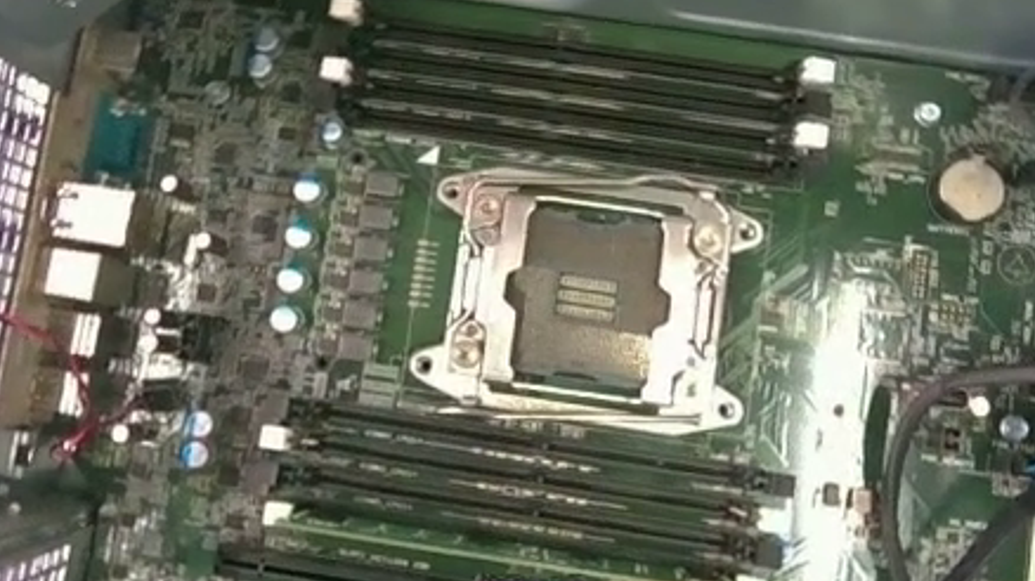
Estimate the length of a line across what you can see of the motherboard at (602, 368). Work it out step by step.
Physical size ≈ 28.9 cm
Edges: (95, 378), (1021, 360)
Apparent size = √((1021 - 95)² + (378 - 360)²) = 926 px
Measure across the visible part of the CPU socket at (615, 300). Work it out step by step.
Physical size ≈ 8.3 cm
Edges: (455, 284), (721, 311)
Apparent size = √((721 - 455)² + (311 - 284)²) = 267 px
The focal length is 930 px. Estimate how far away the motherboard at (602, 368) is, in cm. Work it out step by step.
Depth = focal length · physical size / apparent size = 930 · 28.9 / 926 = 29.0 cm
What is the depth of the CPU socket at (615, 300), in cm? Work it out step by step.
Depth = focal length · physical size / apparent size = 930 · 8.3 / 267 = 28.9 cm
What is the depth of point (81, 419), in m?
0.288
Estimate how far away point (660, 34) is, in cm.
30.1
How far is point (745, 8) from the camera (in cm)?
28.6
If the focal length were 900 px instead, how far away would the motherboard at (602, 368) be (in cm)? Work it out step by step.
Depth = focal length · physical size / apparent size = 900 · 28.9 / 926 = 28.1 cm
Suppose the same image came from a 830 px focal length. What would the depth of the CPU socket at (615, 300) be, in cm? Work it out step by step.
Depth = focal length · physical size / apparent size = 830 · 8.3 / 267 = 25.8 cm
